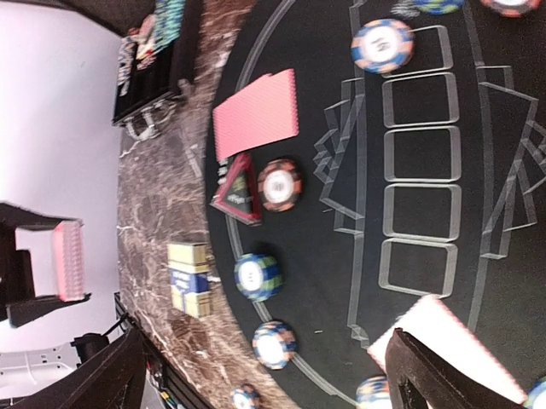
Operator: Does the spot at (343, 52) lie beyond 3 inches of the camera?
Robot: yes
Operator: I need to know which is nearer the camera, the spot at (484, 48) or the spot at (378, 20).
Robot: the spot at (484, 48)
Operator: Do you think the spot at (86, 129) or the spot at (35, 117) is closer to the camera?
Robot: the spot at (35, 117)
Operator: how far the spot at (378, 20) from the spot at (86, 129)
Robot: 25.9 inches
